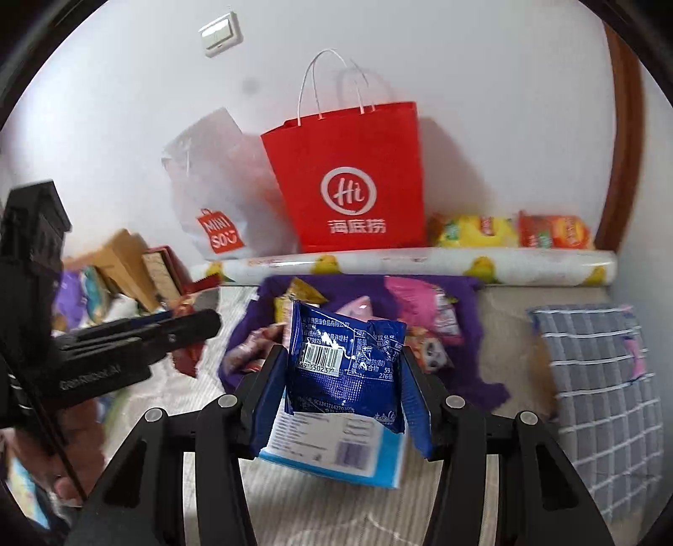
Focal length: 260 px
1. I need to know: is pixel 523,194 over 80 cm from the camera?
No.
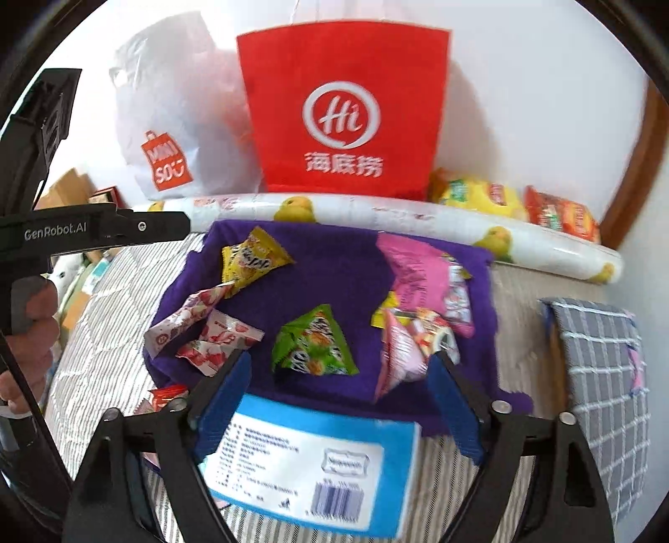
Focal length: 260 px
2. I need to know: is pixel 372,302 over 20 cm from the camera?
Yes.
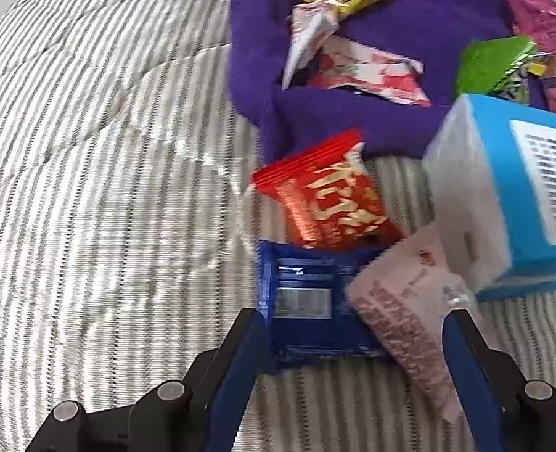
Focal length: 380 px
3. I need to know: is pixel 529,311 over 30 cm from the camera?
No.
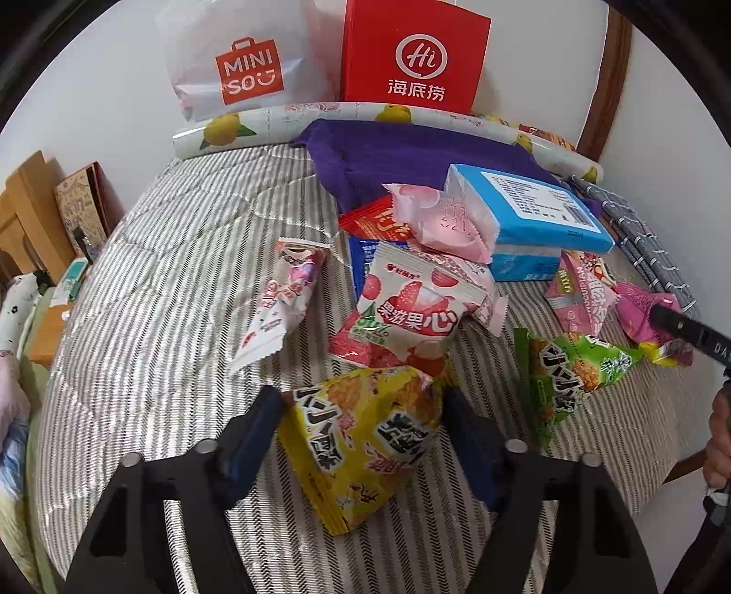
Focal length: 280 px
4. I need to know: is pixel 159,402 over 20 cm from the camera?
No.
